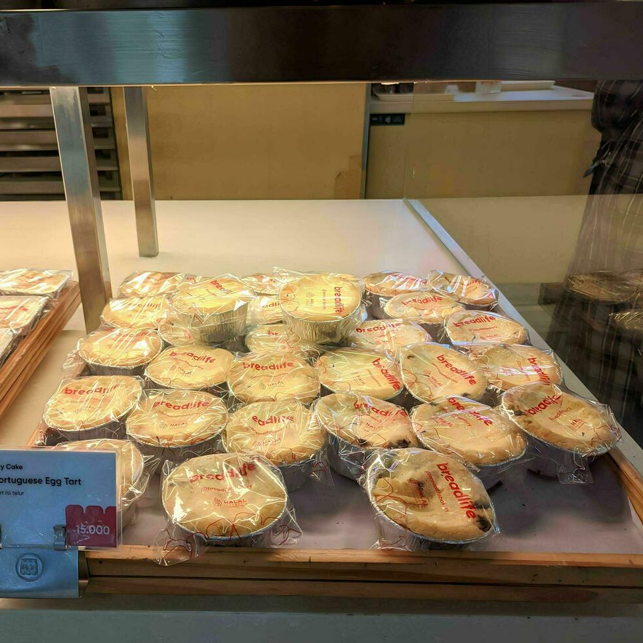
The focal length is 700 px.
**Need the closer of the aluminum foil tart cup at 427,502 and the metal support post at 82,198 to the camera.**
the aluminum foil tart cup

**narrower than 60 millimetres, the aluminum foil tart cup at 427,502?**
no

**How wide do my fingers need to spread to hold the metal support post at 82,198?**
29 millimetres

